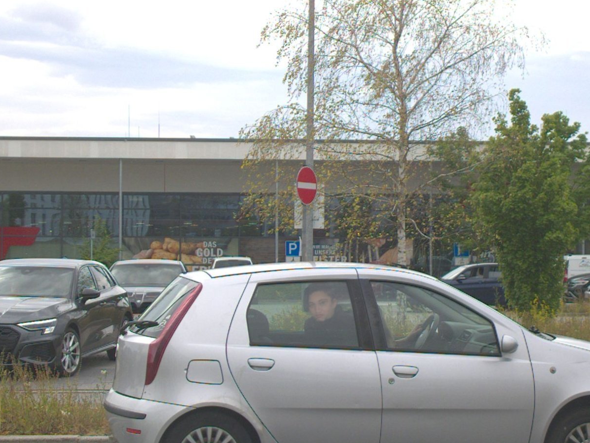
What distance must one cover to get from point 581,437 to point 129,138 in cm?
5816

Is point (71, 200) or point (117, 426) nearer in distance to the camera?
point (117, 426)

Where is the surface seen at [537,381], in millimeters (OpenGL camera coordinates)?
(1529, -998, -10608)

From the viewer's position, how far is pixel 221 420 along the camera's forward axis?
1027cm

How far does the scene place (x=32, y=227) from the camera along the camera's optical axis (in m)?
72.2

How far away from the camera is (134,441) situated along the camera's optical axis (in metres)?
10.2

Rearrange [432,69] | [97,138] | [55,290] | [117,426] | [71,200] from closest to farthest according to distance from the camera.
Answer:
[117,426] → [55,290] → [432,69] → [97,138] → [71,200]

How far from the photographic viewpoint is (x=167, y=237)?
72657 millimetres

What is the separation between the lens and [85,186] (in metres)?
72.4

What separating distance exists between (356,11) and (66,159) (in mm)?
45356

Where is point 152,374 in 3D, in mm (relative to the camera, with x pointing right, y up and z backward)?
(-872, -925, -10226)

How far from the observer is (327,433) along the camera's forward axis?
34.0ft

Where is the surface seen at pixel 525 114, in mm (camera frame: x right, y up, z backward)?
(4484, 2057, -32684)

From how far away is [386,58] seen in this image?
1116 inches

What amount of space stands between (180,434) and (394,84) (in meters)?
16.2

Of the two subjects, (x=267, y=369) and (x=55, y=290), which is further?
(x=55, y=290)

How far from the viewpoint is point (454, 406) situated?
1049 centimetres

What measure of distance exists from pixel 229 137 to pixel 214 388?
58.4 meters

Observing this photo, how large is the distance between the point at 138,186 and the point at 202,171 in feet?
9.31

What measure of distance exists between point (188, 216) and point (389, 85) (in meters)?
47.0

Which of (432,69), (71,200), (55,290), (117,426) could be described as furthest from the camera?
(71,200)

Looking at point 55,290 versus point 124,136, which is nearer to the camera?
point 55,290

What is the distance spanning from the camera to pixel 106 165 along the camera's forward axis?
238 ft
